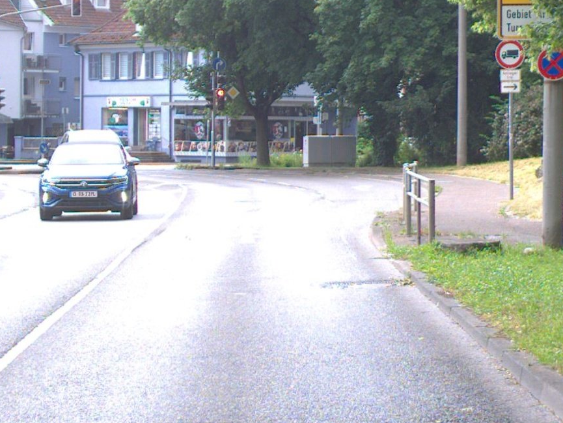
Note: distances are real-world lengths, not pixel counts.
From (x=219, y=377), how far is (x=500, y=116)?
212ft

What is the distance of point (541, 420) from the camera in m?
12.1

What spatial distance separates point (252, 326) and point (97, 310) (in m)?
2.30

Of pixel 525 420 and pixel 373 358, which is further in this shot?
pixel 373 358

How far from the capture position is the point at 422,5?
77476mm

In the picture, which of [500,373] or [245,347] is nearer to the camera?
[500,373]

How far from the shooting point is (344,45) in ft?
253

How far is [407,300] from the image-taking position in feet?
68.5

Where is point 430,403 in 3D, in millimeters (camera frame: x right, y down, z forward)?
(859, 1095, 12882)

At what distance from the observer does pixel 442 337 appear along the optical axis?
673 inches

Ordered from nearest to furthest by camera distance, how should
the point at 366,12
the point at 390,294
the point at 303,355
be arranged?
the point at 303,355 → the point at 390,294 → the point at 366,12

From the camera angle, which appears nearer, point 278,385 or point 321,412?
point 321,412

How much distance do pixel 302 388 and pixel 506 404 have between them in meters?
1.37

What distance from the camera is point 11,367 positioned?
14.7 metres

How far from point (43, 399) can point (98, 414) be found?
0.65 m

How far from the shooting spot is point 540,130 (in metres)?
73.1

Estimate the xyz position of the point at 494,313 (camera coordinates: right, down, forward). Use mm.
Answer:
(1722, 818, 17980)

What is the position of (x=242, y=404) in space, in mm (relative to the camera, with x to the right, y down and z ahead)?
(-223, 1095, 12806)

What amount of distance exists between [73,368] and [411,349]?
2640 mm

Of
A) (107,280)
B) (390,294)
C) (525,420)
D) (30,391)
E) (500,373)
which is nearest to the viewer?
(525,420)

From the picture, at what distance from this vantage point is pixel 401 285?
77.3ft

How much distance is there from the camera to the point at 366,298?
70.4 ft

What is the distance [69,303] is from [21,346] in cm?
455
